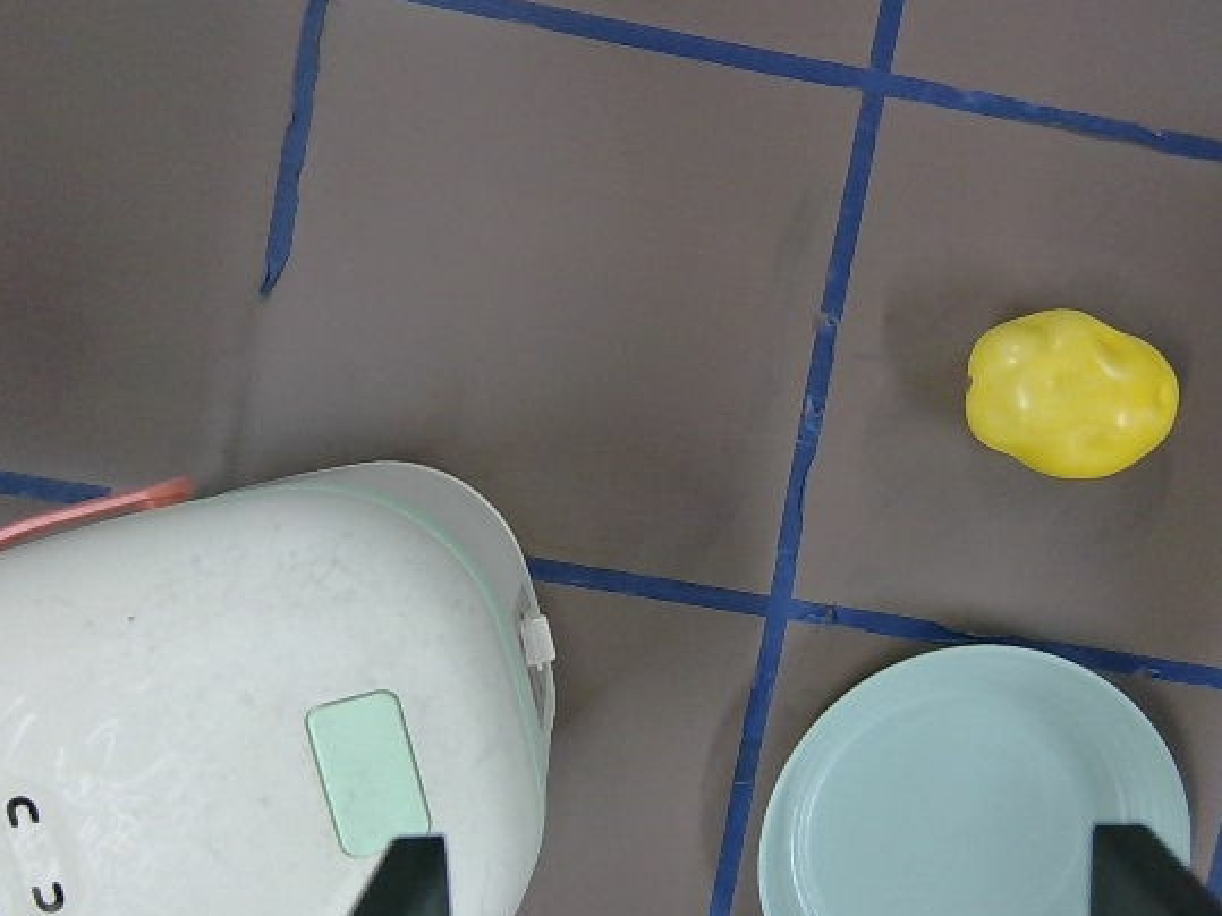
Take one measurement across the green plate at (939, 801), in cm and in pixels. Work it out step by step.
True span ≈ 20.1 cm
Edges: (762, 830), (1189, 830)
Apparent span = 1189 - 762 = 427 px
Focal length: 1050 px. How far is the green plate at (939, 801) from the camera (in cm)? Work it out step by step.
Depth = focal length · true span / apparent span = 1050 · 20.1 / 427 = 49.4 cm
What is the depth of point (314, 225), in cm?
45.8
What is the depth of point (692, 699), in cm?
48.7
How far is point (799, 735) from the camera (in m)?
0.49
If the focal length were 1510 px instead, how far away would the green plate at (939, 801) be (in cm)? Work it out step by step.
Depth = focal length · true span / apparent span = 1510 · 20.1 / 427 = 71.1 cm
